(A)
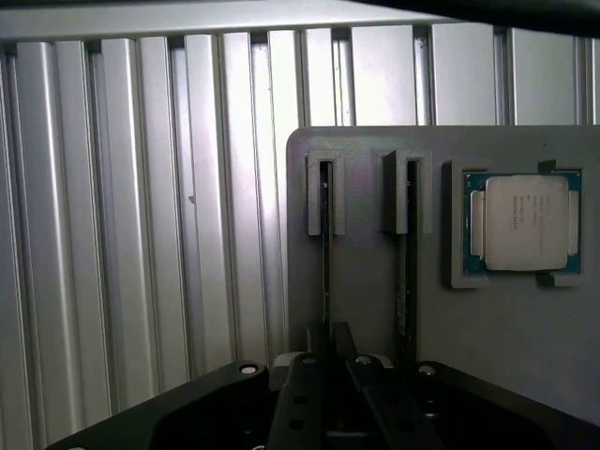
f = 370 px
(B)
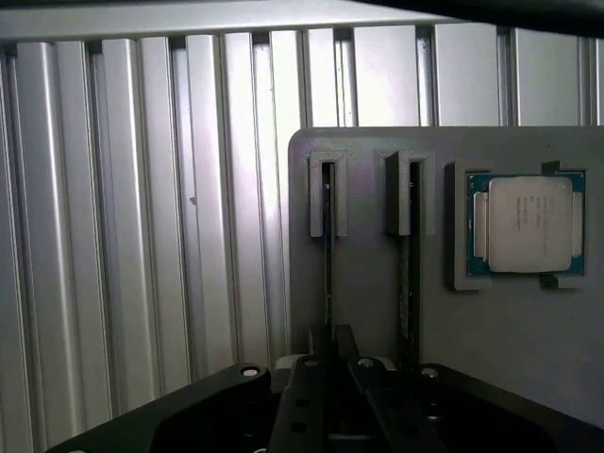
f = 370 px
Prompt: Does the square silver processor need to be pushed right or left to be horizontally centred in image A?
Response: Left.

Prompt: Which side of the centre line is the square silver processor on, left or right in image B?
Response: Right.

